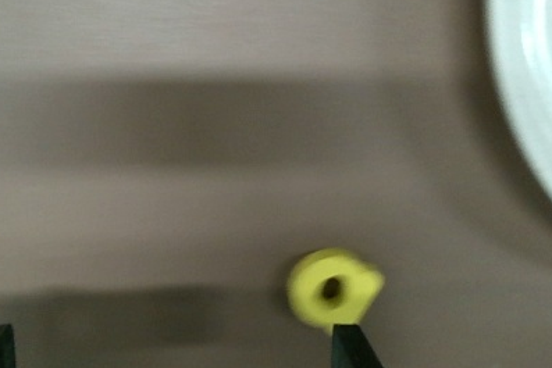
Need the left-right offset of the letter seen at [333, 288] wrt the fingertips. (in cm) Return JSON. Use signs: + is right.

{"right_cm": 5.3}

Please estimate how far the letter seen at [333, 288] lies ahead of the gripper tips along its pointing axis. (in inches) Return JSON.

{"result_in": 0.8}

